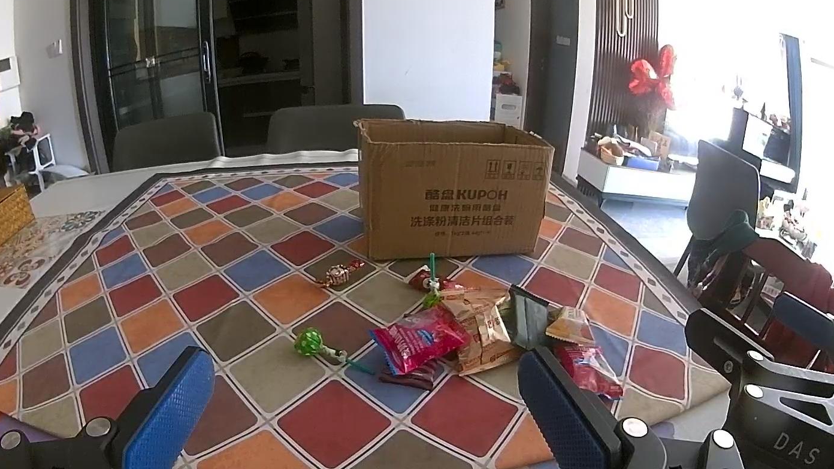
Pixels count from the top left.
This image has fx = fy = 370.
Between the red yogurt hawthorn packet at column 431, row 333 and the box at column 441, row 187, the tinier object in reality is the red yogurt hawthorn packet.
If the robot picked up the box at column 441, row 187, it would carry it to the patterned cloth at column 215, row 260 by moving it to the left in the frame.
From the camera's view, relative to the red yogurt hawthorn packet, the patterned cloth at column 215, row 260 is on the left.
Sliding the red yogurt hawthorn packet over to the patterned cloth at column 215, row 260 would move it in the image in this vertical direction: up.
